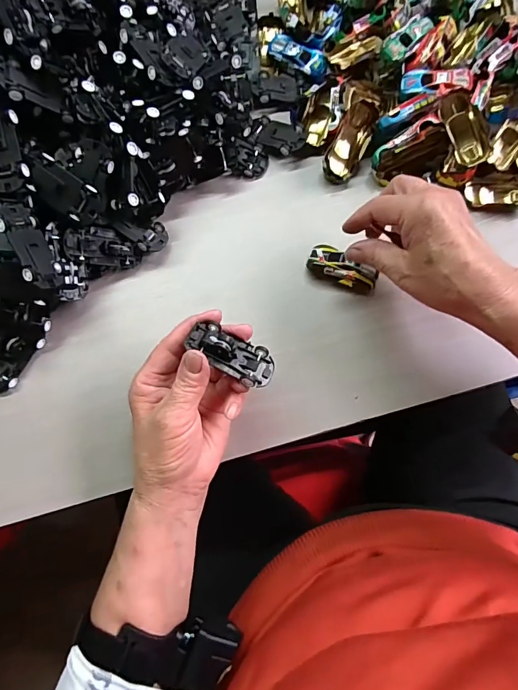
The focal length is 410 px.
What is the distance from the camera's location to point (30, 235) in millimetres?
312

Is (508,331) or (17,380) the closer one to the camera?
(508,331)

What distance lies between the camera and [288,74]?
0.425m

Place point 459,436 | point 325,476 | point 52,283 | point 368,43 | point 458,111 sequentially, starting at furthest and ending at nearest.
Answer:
point 325,476 > point 459,436 > point 368,43 > point 458,111 > point 52,283

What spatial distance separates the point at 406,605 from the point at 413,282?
0.683 feet

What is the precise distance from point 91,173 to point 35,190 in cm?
4.7

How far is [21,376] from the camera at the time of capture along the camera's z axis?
350 mm

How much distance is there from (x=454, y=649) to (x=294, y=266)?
0.934 feet

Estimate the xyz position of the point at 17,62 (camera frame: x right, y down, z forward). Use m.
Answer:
(-0.180, -0.212, 0.308)

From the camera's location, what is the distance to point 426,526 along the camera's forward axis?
36.6 cm

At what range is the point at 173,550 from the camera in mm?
294

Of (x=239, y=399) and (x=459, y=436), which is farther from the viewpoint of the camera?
(x=459, y=436)

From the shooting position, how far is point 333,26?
0.407m

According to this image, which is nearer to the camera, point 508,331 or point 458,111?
point 508,331

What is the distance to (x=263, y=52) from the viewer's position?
0.423 metres

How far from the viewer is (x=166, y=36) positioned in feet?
1.157

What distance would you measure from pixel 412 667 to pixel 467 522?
20.8 cm

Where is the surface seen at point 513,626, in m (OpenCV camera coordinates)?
(0.128, 0.141, 0.207)

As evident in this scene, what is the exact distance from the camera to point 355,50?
0.413 m

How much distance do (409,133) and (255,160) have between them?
0.140 metres

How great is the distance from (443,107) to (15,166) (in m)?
0.357

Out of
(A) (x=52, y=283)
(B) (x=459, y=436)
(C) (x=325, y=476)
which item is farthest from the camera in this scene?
(C) (x=325, y=476)

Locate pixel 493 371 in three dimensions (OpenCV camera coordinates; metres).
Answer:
(0.186, 0.021, 0.326)
